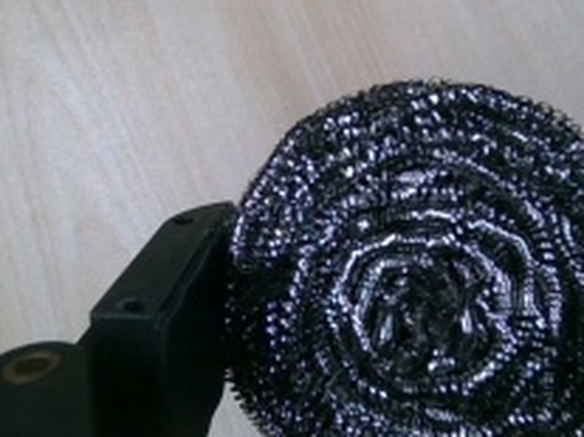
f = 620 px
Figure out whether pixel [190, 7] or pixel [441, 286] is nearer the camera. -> Pixel [441, 286].
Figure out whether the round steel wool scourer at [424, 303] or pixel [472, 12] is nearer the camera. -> The round steel wool scourer at [424, 303].
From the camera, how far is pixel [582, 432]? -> 0.067 m.
